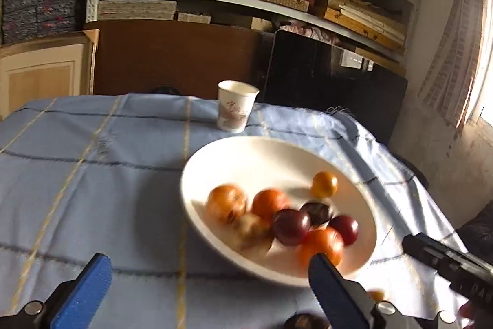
Q: How much distance separates the camera from the white plate at (250, 162)?
Options: 60.2 centimeters | 37.0 centimeters | 98.1 centimeters | 159.8 centimeters
A: 37.0 centimeters
Q: How much distance separates the camera from the paper cup at (236, 98)?
Options: 19.6 centimeters | 87.7 centimeters | 9.3 centimeters | 41.5 centimeters
A: 41.5 centimeters
Q: How wide is the paper cup at (236, 98) where the fingers would close on it?
Options: 12.7 centimeters | 6.0 centimeters
A: 6.0 centimeters
